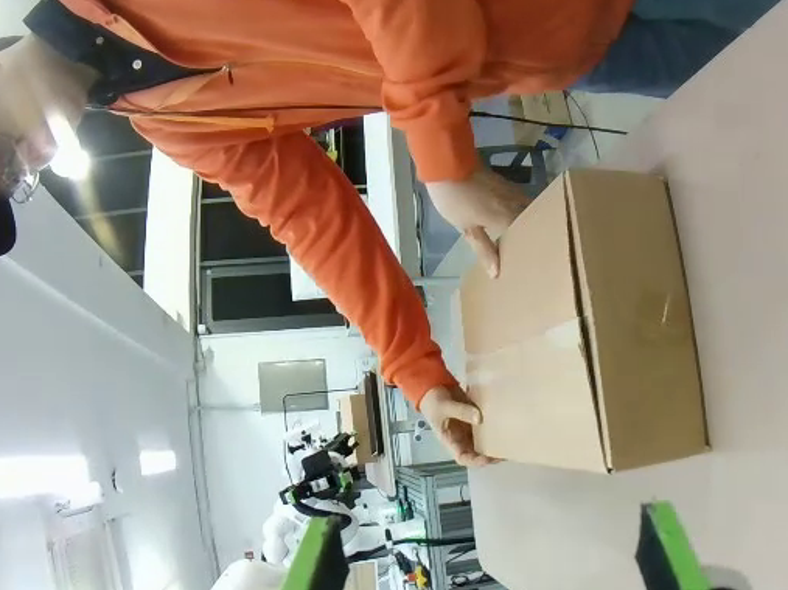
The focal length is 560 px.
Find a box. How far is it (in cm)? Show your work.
Position in the image: (580, 347)
Edges: (554, 180), (596, 469)
Span in pixels = √((596 − 554)² + (469 − 180)²) = 292 px
Physical span ≈ 23.9 cm
Depth = focal length × physical span / span in pixels = 560 × 23.9 / 292 = 45.8 cm
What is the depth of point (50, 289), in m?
2.346
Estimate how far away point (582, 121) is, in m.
2.178
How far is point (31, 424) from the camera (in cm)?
214.1
